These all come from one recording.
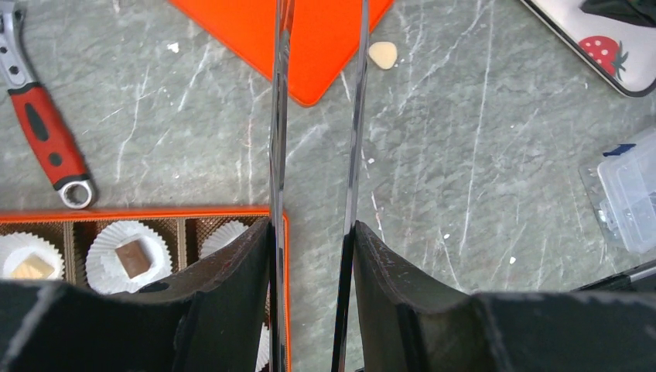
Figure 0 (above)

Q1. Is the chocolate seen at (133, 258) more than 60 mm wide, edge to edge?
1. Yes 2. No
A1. 2

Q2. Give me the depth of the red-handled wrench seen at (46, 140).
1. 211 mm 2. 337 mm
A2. 2

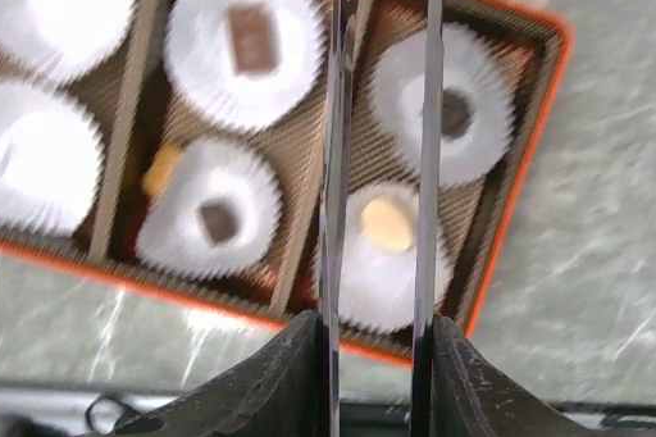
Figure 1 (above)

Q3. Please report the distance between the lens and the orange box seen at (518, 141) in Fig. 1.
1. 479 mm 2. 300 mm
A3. 2

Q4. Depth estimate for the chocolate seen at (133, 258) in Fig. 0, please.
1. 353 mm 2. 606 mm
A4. 1

